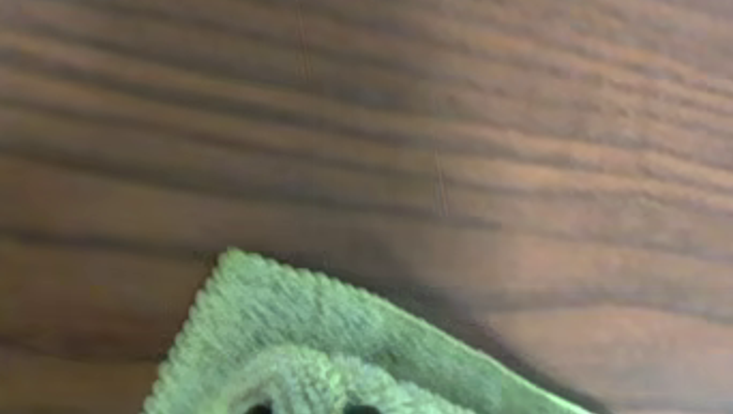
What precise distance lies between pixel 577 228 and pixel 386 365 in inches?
2.37

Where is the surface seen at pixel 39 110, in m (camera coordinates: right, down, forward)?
(-0.050, -0.015, 0.102)

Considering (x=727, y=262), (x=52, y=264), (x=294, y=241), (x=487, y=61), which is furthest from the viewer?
(x=727, y=262)

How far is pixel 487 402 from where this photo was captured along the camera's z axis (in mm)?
149

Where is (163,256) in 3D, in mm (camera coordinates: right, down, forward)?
(-34, 8, 114)

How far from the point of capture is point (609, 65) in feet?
0.559

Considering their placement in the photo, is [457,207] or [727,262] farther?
[727,262]

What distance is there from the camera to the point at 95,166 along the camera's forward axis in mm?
107

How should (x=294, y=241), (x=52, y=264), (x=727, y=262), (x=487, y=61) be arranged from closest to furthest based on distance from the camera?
(x=52, y=264), (x=294, y=241), (x=487, y=61), (x=727, y=262)

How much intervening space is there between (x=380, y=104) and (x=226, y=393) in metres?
0.061

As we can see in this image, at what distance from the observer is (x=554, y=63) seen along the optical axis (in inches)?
6.31

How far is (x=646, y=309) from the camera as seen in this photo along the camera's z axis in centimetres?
18.0

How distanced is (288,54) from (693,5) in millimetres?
119

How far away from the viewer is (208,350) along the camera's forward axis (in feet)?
0.381

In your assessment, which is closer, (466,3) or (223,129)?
(223,129)

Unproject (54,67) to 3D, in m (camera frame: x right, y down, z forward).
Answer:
(-0.048, -0.022, 0.103)

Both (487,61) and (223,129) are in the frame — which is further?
(487,61)

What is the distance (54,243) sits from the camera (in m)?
0.104

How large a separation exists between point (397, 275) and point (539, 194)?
4.1 cm

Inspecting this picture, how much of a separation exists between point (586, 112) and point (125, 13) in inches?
4.20

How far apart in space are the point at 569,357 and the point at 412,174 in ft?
0.201

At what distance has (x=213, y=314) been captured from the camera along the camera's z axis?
4.60 inches

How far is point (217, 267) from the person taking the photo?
11.9 cm
